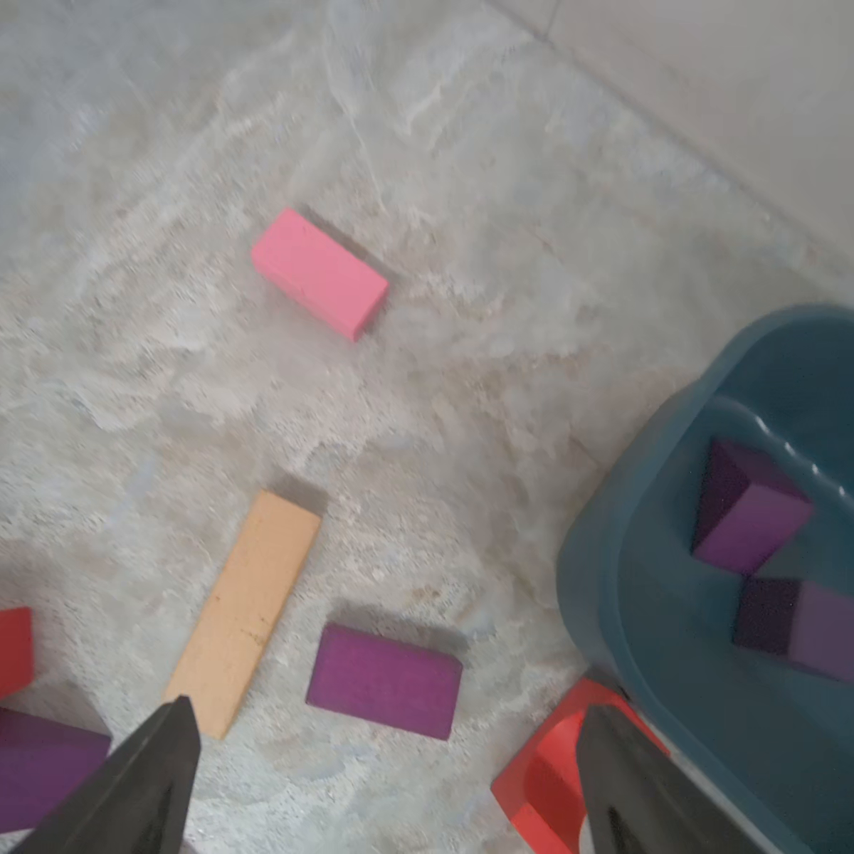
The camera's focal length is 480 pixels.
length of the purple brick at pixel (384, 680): 0.059 metres
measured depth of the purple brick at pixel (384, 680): 0.194 metres
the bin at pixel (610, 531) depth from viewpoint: 0.158 metres
